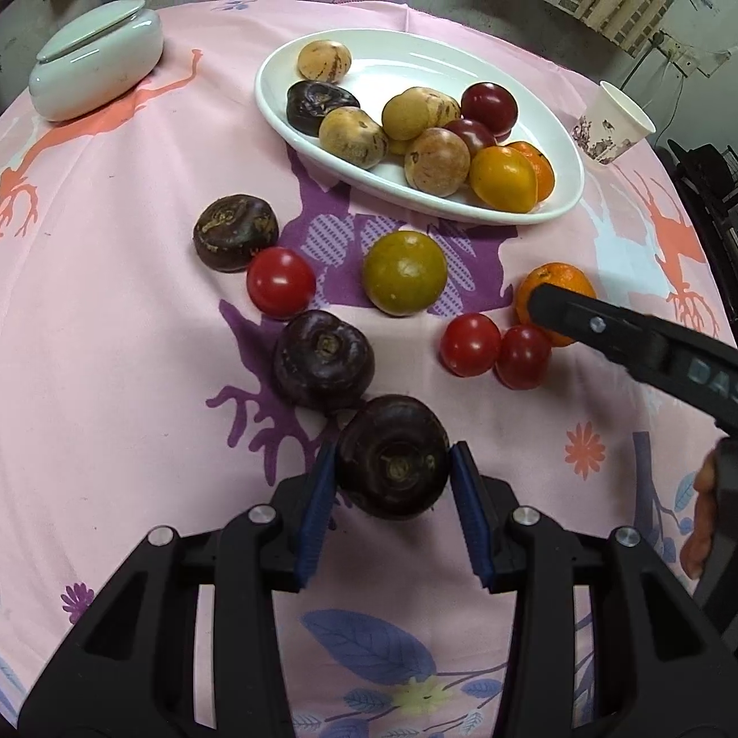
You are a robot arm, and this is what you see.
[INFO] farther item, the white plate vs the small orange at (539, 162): the white plate
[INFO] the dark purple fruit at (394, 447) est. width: 3.8cm
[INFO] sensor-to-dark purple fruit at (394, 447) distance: 10.9cm
